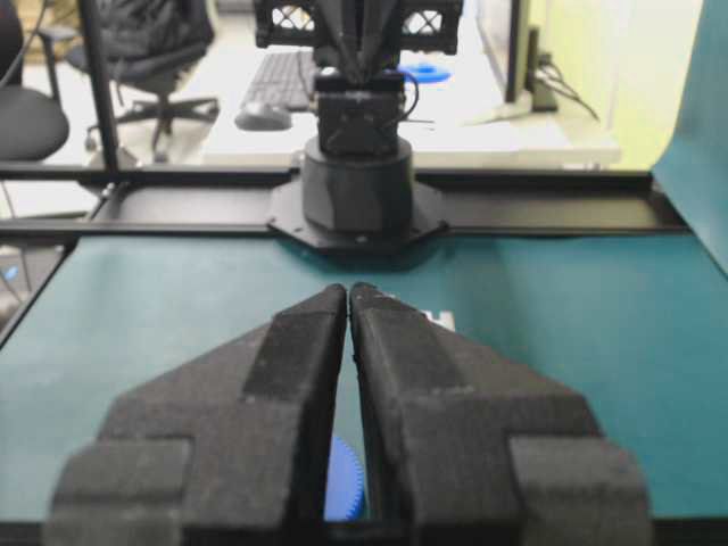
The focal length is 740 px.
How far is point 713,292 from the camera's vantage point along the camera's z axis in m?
0.647

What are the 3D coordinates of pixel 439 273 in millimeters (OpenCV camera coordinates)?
(72, -10, 664)

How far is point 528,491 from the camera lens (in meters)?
0.078

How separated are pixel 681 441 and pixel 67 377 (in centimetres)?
42.5

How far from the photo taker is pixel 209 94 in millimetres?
3529

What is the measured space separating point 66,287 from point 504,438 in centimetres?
61.7

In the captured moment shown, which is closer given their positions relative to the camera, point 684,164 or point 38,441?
point 38,441

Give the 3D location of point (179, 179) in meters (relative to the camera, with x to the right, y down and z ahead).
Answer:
(-0.208, -0.122, 0.856)

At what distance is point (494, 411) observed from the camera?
90 millimetres

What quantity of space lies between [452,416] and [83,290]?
60.0 cm

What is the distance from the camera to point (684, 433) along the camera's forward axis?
1.592 ft

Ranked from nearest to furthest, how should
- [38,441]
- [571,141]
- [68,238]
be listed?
[38,441]
[68,238]
[571,141]

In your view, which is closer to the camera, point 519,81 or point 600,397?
point 600,397

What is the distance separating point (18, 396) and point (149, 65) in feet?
8.808

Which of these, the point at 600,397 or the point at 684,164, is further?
the point at 684,164

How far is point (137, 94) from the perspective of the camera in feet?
11.640

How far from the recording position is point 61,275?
25.76 inches

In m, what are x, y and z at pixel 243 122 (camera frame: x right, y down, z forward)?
(-0.168, -0.236, 1.077)

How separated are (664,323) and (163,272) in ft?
1.414

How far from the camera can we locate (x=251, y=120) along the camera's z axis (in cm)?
107.6

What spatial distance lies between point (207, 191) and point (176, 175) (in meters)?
0.045

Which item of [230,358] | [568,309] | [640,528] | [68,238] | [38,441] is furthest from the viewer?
[68,238]

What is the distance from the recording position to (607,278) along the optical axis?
66.6 cm
